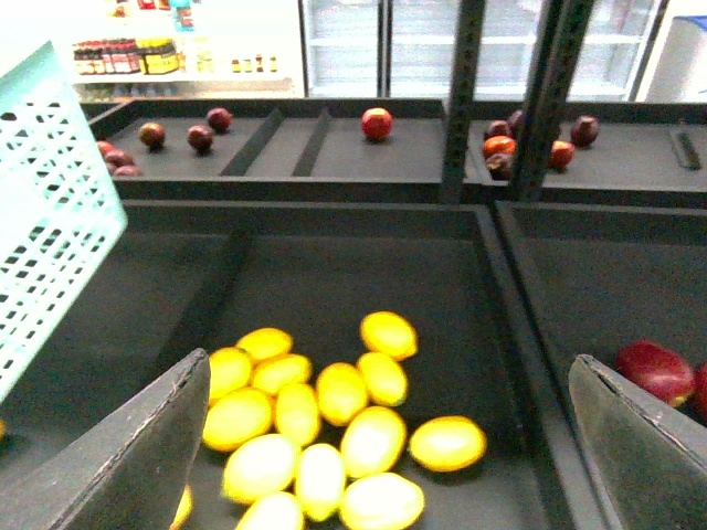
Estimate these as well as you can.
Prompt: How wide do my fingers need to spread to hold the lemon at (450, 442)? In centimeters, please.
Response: Best guess: 5.8 cm.

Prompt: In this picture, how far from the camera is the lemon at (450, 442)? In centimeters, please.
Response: The lemon at (450, 442) sits about 48.8 cm away.

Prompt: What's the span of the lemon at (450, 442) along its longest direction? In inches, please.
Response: Estimated 3.6 in.

